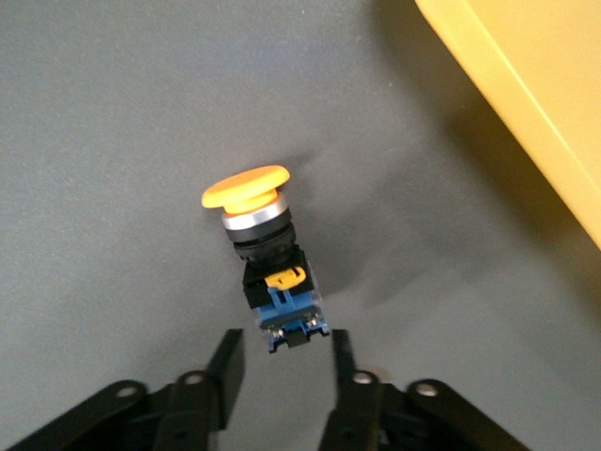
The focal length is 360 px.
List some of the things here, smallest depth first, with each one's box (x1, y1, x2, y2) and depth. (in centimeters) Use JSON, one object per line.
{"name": "yellow push button switch", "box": [202, 165, 290, 215], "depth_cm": 14.1}
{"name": "yellow plastic bin", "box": [416, 0, 601, 248], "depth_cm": 16.7}

